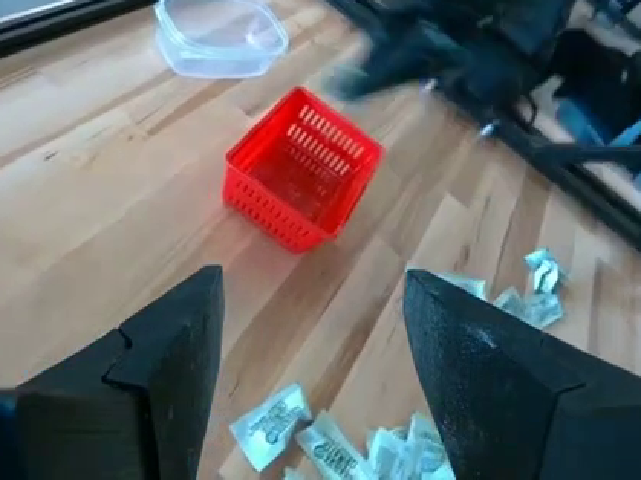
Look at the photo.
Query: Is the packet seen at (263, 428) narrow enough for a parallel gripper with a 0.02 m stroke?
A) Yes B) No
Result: B
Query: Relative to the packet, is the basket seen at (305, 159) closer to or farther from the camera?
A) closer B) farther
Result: B
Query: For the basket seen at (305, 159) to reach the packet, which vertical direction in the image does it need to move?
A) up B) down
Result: B
